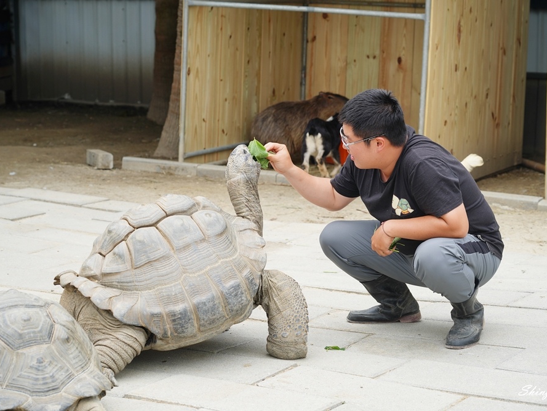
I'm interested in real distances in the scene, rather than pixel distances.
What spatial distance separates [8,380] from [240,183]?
1.63 m

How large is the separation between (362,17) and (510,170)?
283 cm

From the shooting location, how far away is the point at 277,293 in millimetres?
3625

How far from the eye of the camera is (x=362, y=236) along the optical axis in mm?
3956

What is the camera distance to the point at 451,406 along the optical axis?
2.88m

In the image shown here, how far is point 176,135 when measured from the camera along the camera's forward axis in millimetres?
9786

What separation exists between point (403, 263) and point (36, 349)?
1874 mm

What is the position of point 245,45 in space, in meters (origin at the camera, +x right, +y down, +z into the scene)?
(-0.35, -1.97, 9.42)

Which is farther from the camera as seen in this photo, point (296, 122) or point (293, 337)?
point (296, 122)

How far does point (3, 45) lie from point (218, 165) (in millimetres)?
7937

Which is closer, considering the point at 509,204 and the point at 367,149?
the point at 367,149

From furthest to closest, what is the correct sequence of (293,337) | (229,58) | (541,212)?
1. (229,58)
2. (541,212)
3. (293,337)

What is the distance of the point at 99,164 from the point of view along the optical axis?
9.08 meters

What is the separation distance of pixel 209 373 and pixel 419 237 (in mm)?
1142

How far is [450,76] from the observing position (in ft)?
25.8

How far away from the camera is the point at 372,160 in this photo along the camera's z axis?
3.56 m

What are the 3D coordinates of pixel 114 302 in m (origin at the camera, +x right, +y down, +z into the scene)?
(-0.66, 0.41, 3.18)

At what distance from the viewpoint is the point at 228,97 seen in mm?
9416

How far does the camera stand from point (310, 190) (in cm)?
410

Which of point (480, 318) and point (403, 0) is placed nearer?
point (480, 318)

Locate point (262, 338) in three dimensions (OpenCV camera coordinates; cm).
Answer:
(-6, 68, 387)

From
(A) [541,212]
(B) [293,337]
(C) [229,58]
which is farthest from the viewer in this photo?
(C) [229,58]

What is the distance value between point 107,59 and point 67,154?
207 inches
